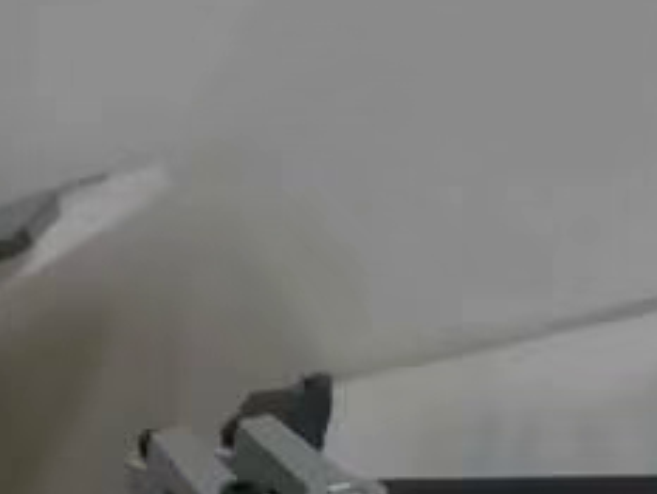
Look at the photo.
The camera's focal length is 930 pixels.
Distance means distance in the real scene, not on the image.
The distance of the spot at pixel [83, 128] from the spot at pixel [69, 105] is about 21 millimetres.
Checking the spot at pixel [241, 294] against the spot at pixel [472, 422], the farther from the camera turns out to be the spot at pixel [241, 294].
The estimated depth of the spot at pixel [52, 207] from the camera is 568 millimetres.
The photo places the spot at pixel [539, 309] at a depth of 725 millimetres.
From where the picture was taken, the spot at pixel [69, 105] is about 787 millimetres away.
